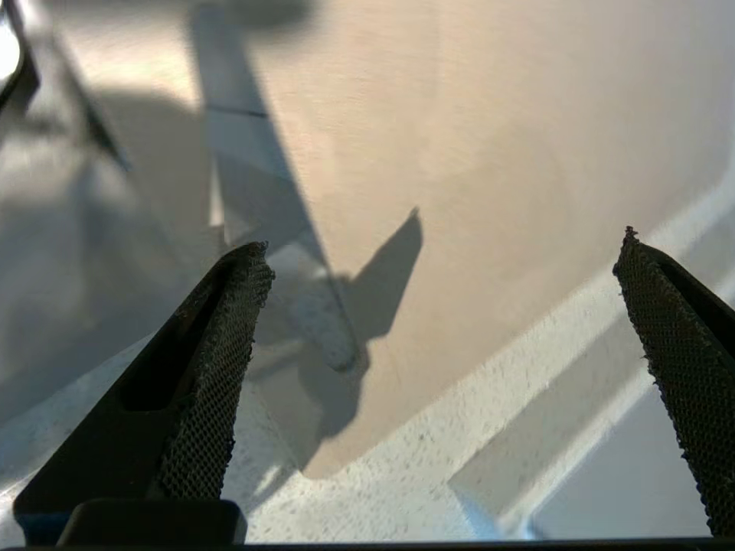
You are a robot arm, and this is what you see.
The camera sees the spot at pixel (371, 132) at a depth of 18.4 centimetres.
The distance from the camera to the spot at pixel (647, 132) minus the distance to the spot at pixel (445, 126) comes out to 6.0 centimetres.
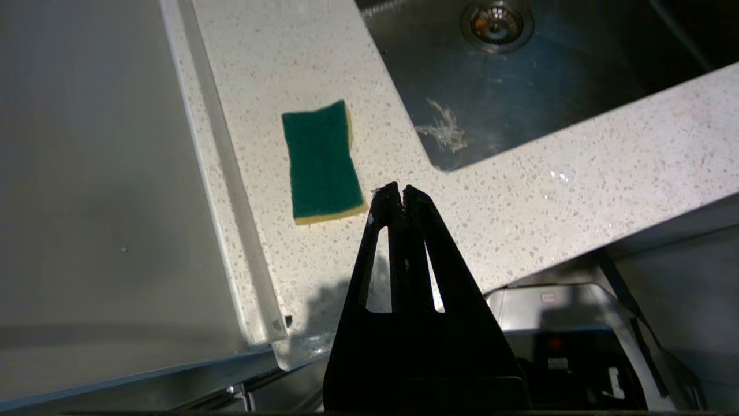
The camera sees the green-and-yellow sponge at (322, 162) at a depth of 30.9 centimetres.
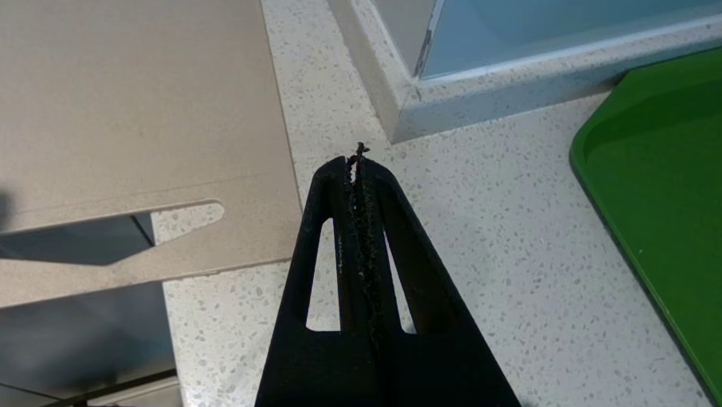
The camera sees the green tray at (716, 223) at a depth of 37.0 centimetres.
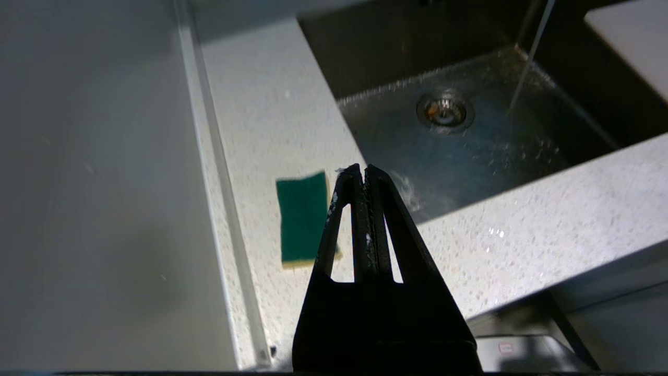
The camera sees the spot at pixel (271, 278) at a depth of 33.7 centimetres.
